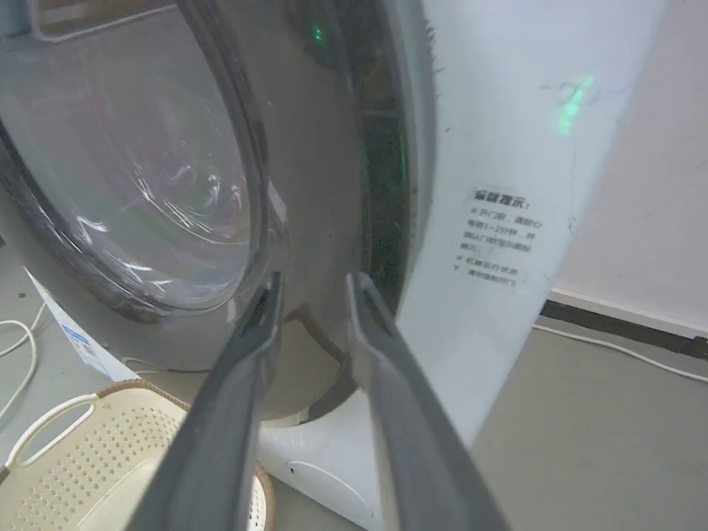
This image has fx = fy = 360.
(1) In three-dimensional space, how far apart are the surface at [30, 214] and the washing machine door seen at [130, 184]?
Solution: ~14.0 centimetres
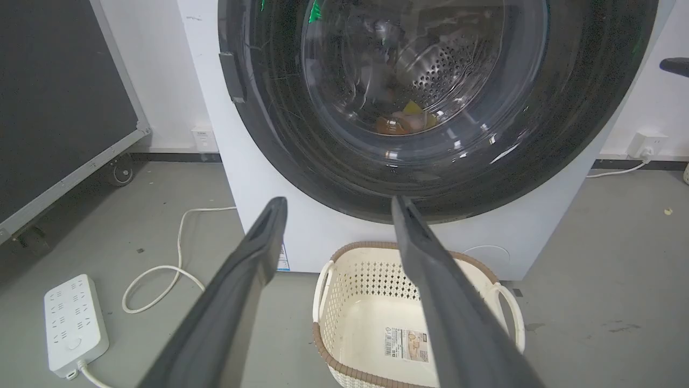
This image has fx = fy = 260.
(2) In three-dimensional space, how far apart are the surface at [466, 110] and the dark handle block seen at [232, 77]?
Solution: ~33.5 centimetres
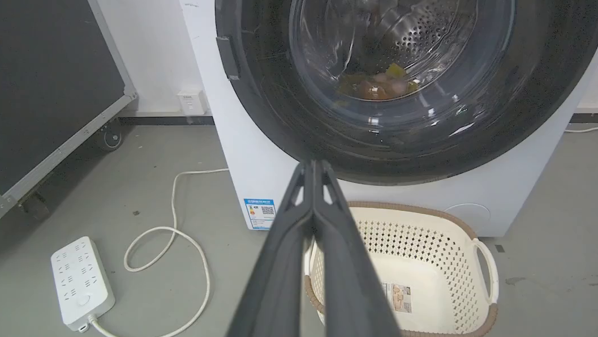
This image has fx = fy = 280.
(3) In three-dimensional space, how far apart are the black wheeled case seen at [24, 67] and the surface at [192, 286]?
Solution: ~73.7 centimetres
